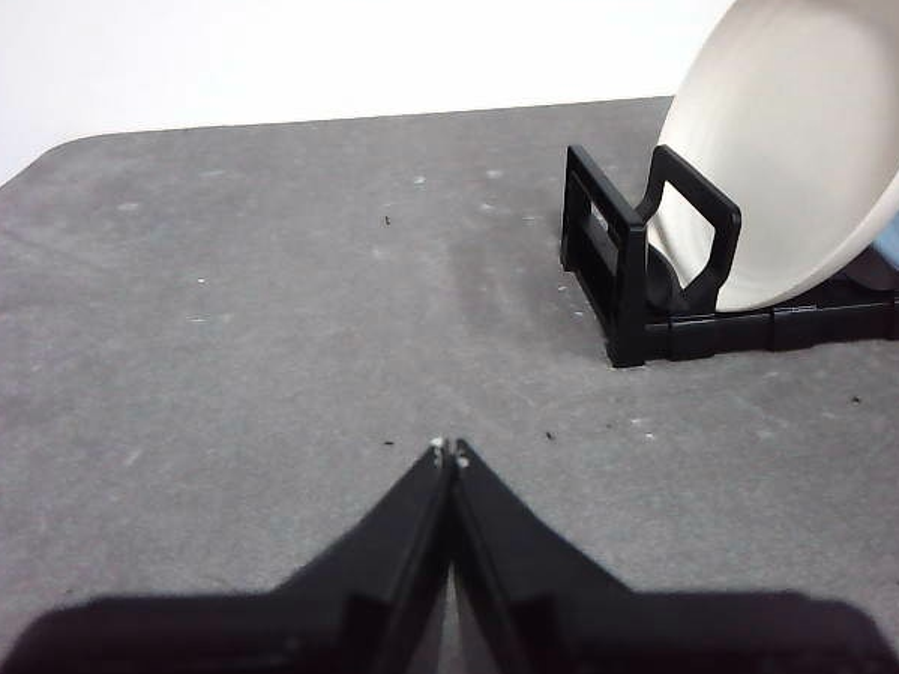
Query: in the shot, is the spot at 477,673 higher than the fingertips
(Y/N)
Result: N.
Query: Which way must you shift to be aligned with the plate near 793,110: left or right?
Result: Right.
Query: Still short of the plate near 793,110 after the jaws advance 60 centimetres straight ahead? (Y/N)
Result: N.
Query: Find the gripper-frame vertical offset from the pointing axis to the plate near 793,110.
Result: 5.1 centimetres up.
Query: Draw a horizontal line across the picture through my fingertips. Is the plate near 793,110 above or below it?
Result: Above.
